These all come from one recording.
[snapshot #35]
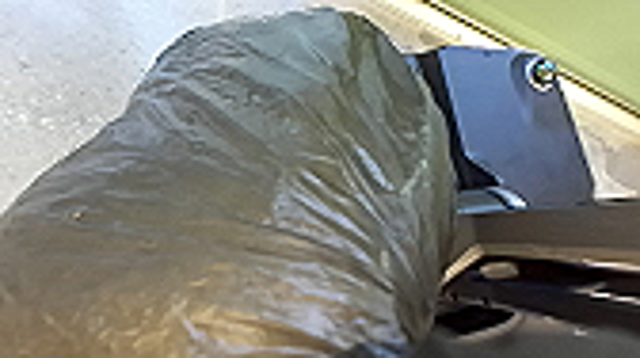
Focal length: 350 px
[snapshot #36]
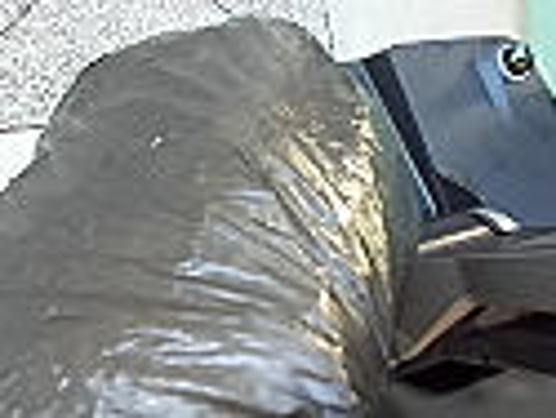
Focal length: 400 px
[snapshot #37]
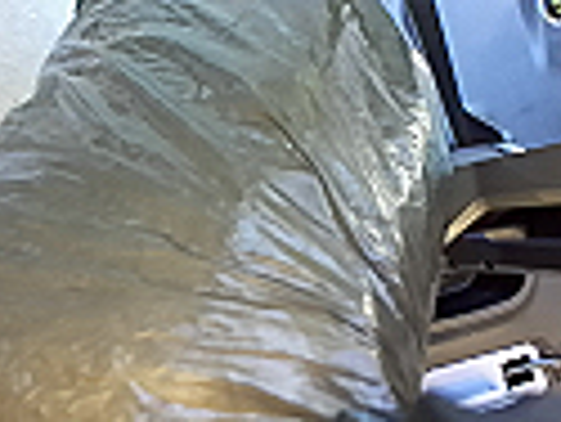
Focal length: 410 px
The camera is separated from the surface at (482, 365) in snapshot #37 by 18 inches.
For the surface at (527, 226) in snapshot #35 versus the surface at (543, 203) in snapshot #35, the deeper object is the surface at (543, 203) in snapshot #35.
